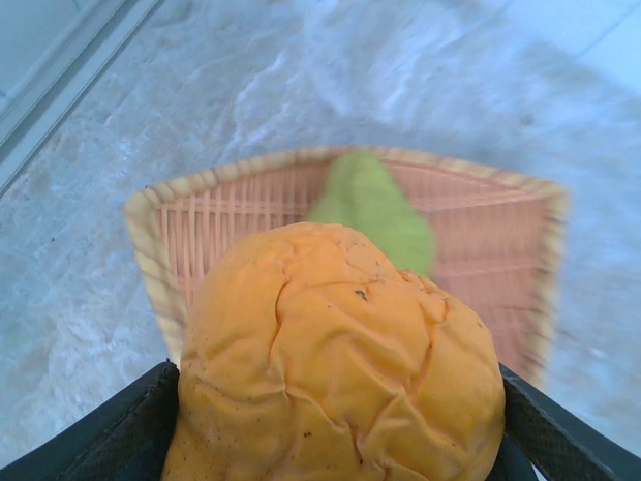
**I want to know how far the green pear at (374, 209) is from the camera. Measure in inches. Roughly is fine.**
8in

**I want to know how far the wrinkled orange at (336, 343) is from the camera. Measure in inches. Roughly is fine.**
3in

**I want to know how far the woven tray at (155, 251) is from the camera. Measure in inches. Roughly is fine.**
7in

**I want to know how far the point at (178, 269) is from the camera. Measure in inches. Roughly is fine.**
8in

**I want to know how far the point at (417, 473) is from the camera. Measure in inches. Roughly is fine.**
3in

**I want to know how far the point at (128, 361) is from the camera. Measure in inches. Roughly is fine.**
8in

